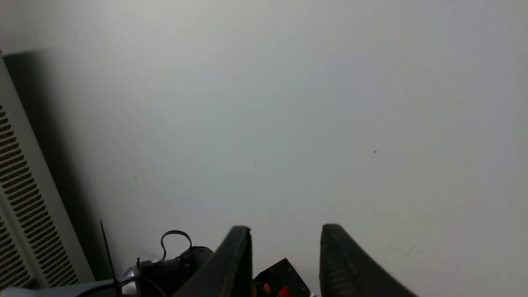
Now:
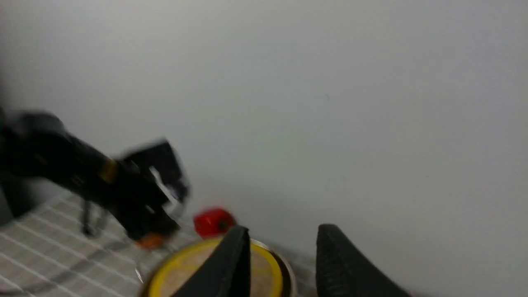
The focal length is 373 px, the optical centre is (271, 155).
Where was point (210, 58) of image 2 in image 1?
[277, 147]
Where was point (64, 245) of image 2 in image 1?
out of view
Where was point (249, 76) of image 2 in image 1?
[314, 159]
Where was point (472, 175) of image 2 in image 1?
out of view
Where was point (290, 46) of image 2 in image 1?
[348, 131]
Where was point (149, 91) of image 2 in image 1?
[226, 180]
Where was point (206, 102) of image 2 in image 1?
[277, 185]
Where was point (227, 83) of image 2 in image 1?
[294, 167]
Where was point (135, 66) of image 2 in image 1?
[213, 160]
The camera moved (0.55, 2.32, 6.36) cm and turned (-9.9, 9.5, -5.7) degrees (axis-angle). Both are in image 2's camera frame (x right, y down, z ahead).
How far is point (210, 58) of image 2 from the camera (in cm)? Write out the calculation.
Same point in image 1: (277, 147)
Lens distortion: small
Without the rotation = (277, 147) rotated by (9.9, -9.5, 5.7) degrees = (218, 79)
Parallax in y = 79 - 58 = 21 px
Pixels from centre = 79 - 155 = -76 px
Depth = (focal length * move down - pixels from centre * move ahead) / parallax = (373 * 2.32 - (-76) * 6.36) / 21 = (865.36 - (-483.36)) / 21 = 1348.72 / 21 = 64.2 cm
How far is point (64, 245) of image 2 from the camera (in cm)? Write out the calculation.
Same point in image 1: out of view, so can't triangulate
Estimated depth ~ 85.7 cm
